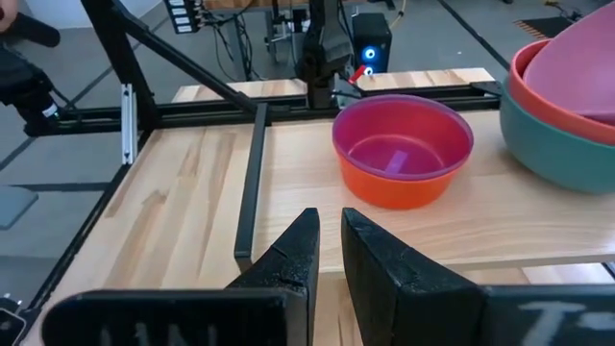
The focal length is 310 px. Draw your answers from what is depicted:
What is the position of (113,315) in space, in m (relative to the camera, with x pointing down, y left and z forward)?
(0.016, 0.021, 0.034)

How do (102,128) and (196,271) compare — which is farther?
(102,128)

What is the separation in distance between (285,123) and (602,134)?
50.9 cm

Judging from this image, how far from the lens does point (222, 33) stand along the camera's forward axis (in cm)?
185.1

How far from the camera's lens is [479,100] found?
0.637 metres

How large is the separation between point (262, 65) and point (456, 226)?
284.9 centimetres

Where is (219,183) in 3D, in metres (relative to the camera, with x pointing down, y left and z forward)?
(0.015, 0.144, 0.534)

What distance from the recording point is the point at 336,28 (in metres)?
0.538

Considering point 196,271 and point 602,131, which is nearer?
point 602,131

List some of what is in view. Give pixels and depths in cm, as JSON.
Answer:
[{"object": "purple bowl", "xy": [402, 144], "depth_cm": 32.9}, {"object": "red bowl", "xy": [546, 108], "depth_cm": 23.1}]

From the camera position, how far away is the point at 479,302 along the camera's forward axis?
0.126ft

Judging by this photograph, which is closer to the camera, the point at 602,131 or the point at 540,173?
the point at 602,131

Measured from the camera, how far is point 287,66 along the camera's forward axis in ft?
9.236

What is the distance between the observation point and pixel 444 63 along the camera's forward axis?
267.4 centimetres

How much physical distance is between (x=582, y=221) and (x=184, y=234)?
1.491 feet

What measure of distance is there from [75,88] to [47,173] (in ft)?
4.109

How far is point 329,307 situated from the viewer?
362mm

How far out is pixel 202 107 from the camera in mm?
697
